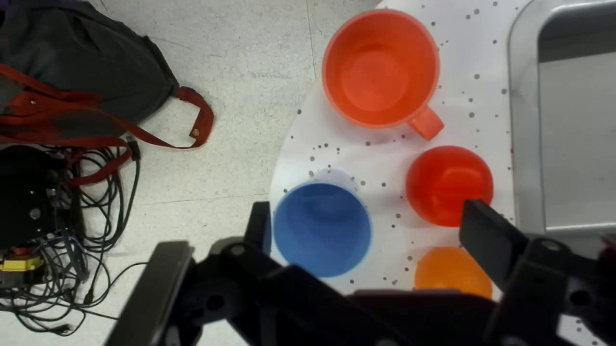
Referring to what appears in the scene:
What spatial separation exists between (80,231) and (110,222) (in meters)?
0.08

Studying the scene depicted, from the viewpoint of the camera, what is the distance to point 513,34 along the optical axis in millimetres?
197

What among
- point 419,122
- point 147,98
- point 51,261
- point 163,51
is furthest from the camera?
point 51,261

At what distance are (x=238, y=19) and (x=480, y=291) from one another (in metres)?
0.73

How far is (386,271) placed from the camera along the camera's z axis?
0.23 metres

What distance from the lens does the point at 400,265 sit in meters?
0.23

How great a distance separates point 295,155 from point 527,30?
15.0cm

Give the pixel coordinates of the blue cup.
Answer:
[323, 230]

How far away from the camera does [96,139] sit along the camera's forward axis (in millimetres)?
707

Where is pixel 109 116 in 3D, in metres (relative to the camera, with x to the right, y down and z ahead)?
(-0.367, -0.106, 0.657)

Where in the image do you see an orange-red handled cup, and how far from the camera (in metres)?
(380,69), 0.212 metres

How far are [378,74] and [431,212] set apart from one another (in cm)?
8.7

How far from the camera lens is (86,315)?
950mm

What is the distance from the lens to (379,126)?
0.18 meters

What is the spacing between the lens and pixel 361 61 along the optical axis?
0.695 feet

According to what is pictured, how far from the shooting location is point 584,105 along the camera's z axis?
10.04 inches

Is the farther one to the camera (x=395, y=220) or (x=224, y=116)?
(x=224, y=116)

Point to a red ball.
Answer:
(450, 185)

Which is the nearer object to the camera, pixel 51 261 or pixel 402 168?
pixel 402 168

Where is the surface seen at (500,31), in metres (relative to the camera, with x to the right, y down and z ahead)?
(0.110, -0.080, 0.201)

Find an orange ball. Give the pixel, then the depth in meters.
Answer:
(452, 271), 0.199 meters
